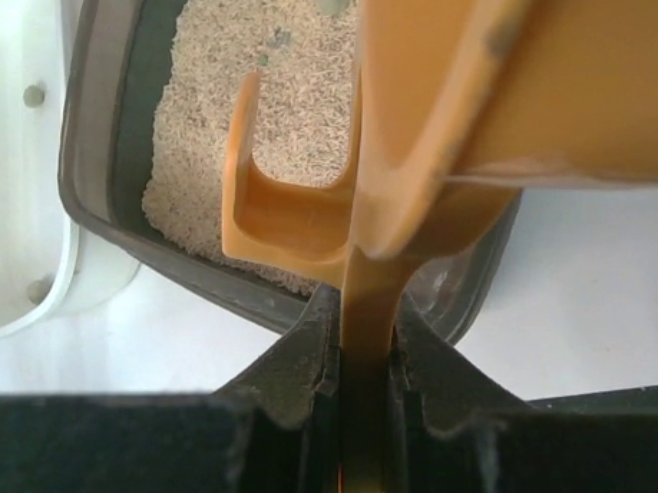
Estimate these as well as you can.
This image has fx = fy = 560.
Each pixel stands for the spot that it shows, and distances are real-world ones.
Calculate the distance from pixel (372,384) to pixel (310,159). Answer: 30.3 centimetres
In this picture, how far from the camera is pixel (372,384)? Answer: 10.2 centimetres
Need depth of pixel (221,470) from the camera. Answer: 3.7 centimetres
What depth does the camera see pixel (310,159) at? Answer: 39.2 centimetres
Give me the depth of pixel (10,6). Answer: 74.2 centimetres
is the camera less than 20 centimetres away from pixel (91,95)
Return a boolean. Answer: false
